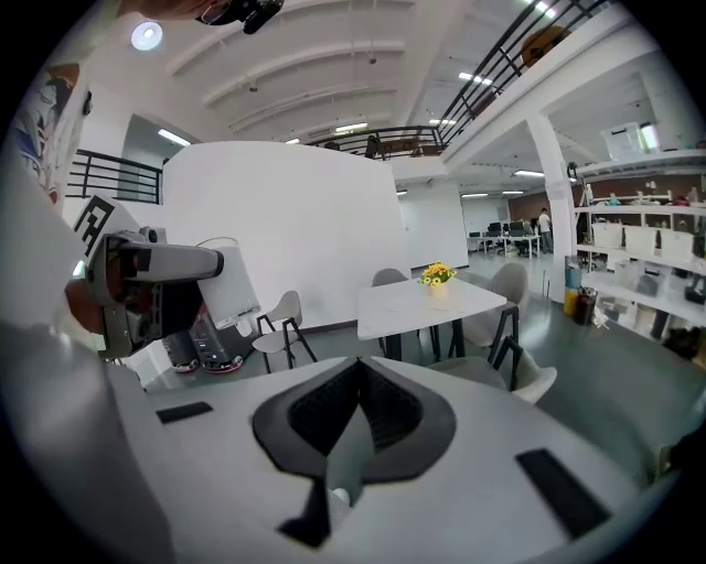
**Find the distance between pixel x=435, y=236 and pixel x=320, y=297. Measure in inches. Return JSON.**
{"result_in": 157.1}

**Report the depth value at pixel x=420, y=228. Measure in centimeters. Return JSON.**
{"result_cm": 457.9}

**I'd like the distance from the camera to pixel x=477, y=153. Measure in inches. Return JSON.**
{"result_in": 83.8}

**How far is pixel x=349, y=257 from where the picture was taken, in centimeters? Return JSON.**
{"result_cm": 208.7}

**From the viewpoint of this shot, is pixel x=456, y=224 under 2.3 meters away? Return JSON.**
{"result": false}

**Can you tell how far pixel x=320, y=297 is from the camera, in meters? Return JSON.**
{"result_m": 2.188}

